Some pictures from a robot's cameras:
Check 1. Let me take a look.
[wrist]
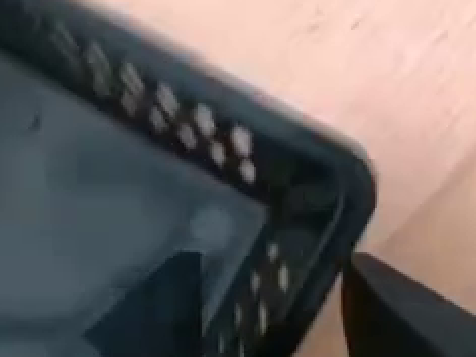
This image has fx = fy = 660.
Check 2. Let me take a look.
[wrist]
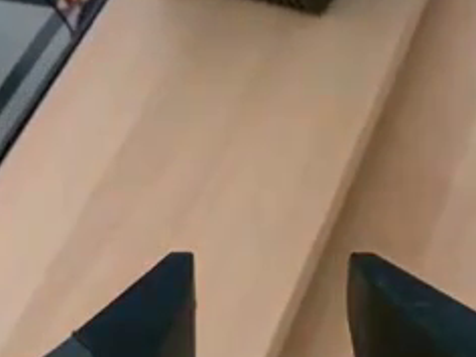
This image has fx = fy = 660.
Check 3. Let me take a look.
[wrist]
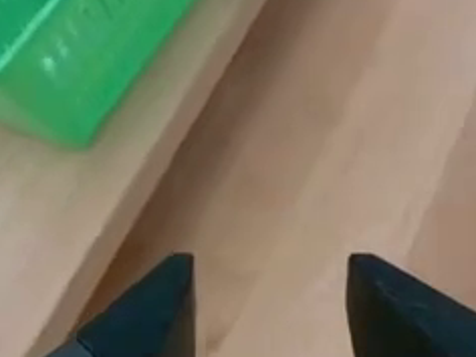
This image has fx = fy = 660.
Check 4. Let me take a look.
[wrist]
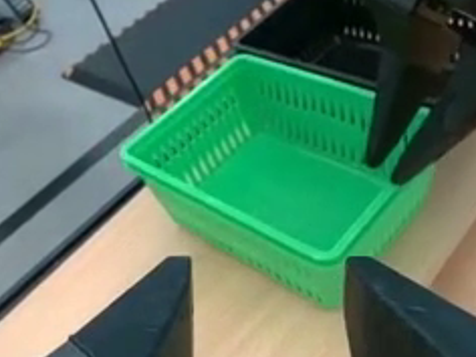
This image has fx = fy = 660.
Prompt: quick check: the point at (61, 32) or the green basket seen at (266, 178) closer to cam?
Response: the green basket seen at (266, 178)

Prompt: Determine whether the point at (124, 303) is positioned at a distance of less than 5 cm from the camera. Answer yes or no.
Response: no

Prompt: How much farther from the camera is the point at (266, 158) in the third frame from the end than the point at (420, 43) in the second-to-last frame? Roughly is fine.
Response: 5 cm

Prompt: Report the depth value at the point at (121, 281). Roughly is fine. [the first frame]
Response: around 15 cm

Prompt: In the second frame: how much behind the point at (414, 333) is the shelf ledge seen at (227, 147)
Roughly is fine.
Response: around 25 cm

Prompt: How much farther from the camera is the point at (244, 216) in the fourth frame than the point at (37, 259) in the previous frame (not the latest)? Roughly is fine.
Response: 11 cm

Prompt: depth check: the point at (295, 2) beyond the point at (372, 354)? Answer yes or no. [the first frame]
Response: yes

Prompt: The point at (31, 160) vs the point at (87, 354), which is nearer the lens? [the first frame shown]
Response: the point at (87, 354)

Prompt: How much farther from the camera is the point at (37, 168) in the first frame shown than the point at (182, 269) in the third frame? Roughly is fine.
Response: 6 cm

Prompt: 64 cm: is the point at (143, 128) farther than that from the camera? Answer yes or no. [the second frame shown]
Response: no

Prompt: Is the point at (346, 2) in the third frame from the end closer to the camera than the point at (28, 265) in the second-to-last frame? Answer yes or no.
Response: no

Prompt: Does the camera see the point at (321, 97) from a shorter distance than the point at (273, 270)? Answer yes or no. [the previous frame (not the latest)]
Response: no

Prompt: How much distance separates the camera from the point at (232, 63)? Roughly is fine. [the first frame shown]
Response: around 15 cm

